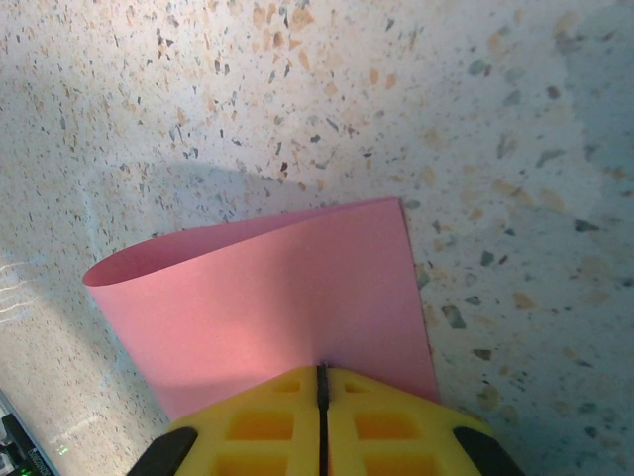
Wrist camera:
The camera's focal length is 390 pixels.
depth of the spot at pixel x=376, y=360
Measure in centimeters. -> 8.0 cm.
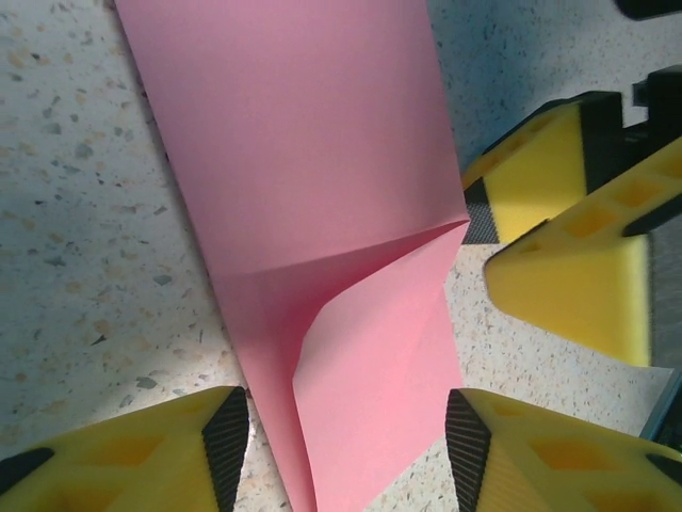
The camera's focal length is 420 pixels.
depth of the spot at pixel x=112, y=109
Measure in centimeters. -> 9.8 cm.
